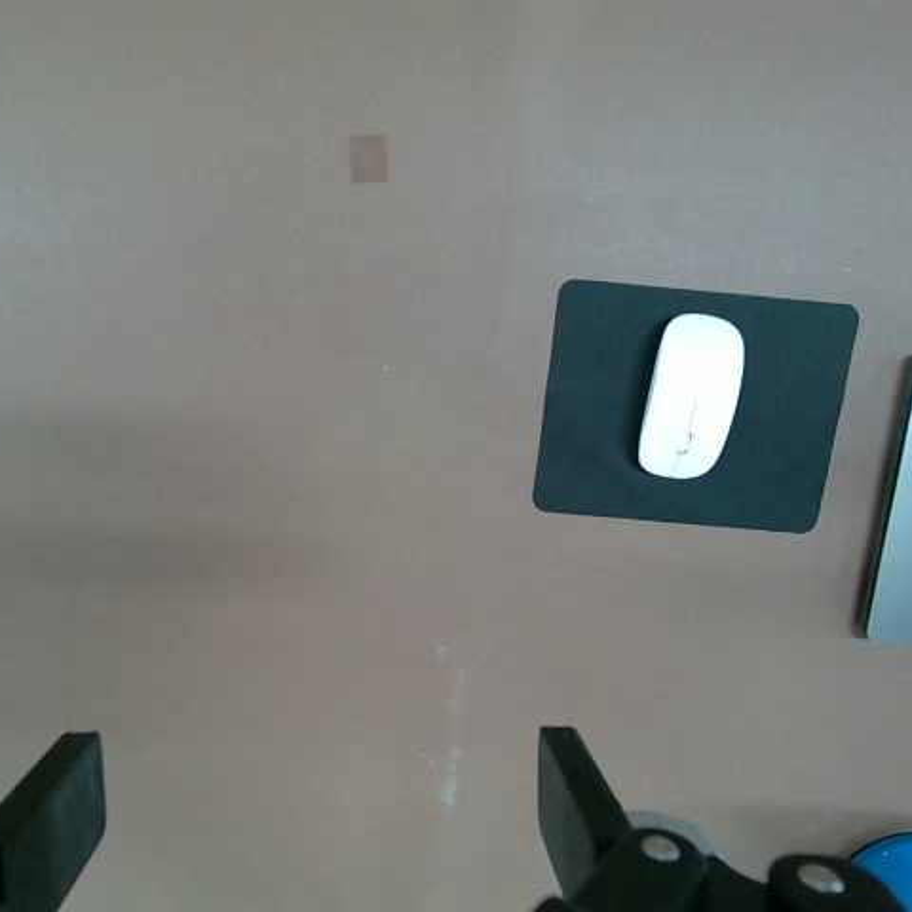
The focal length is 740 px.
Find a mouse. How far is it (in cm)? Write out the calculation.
Location: (700, 360)
Opposite edges: (674, 477), (711, 316)
Size in pixels = sqrt((711 - 674)**2 + (477 - 316)**2) = 165 px
Real size ~ 11.0 cm
Depth = focal length * real size / size in pixels = 740 * 11.0 / 165 = 49.3 cm
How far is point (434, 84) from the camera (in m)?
0.474
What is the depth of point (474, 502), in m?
0.529
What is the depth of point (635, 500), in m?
0.527
